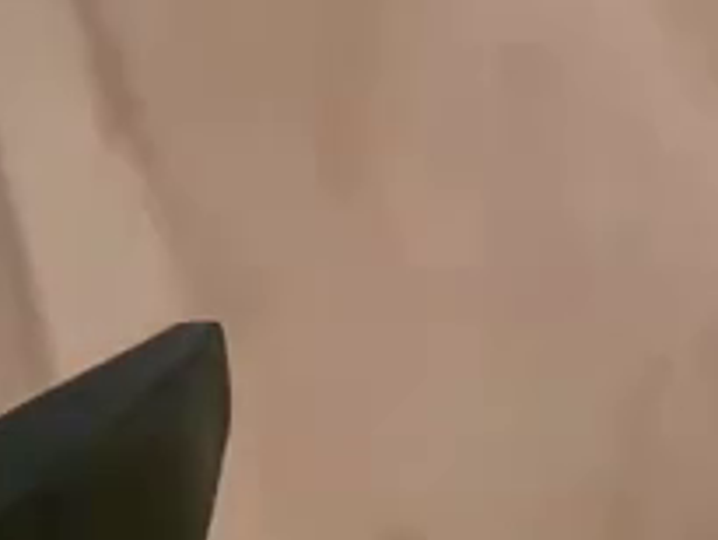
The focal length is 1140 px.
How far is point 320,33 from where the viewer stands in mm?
318

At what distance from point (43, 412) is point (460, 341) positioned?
19.3 centimetres

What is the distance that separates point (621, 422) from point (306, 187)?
10.6 cm

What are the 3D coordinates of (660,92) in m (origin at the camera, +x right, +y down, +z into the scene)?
(0.073, -0.043, 0.267)

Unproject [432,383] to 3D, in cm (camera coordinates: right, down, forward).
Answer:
(1.8, 2.7, 27.4)

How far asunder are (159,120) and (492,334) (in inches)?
4.90

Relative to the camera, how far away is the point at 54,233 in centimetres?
34.1

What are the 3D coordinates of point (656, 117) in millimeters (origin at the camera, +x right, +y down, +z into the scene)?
(72, -37, 266)

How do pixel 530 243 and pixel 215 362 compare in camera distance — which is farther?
pixel 530 243

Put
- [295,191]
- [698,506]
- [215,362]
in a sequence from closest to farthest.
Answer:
1. [215,362]
2. [698,506]
3. [295,191]

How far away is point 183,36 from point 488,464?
0.160 meters

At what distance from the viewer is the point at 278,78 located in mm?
320

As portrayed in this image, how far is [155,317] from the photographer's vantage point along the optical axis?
12.43 inches

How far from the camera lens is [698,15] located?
26.7 cm

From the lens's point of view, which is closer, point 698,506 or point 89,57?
point 698,506

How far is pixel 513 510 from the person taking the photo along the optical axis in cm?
25.7

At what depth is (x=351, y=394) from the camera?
283 mm

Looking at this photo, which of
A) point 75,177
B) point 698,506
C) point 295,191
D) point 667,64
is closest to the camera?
point 698,506

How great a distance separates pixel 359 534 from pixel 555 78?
12.0 cm

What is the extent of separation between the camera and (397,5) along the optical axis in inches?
12.14

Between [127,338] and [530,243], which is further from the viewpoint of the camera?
[127,338]

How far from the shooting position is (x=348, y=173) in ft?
0.987

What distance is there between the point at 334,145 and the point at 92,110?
0.086 meters
